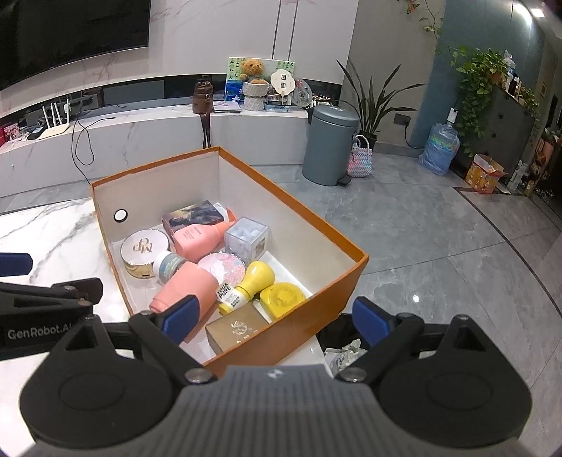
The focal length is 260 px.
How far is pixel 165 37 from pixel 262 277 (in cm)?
146.5

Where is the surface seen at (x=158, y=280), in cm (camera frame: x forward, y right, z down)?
(32.7, -16.0, 5.9)

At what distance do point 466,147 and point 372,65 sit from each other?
1.158 metres

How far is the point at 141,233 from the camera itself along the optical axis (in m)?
0.349

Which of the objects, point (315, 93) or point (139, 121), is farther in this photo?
point (315, 93)

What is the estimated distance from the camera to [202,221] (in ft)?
1.296

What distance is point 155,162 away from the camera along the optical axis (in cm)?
34.3

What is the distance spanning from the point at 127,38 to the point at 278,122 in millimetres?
979

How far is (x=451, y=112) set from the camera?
161.3cm

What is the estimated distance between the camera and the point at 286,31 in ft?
3.879

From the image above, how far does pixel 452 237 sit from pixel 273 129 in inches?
45.63

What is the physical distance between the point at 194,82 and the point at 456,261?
5.678ft

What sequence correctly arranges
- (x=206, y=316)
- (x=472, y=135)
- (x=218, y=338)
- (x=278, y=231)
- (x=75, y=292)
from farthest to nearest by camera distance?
(x=472, y=135) → (x=278, y=231) → (x=206, y=316) → (x=218, y=338) → (x=75, y=292)

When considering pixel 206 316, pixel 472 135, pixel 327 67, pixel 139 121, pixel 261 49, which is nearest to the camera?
pixel 206 316

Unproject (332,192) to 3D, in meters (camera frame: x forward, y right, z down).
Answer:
(1.366, 0.293, -0.235)

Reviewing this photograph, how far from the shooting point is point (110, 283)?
1.031 feet

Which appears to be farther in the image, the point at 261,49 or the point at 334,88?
the point at 334,88

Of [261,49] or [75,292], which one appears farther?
[261,49]

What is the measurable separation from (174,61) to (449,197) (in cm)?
200.3

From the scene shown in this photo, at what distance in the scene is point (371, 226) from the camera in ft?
3.880

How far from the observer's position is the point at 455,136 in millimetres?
1668

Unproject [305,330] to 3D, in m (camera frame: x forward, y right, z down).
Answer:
(0.248, 0.028, 0.092)

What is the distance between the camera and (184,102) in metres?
1.374
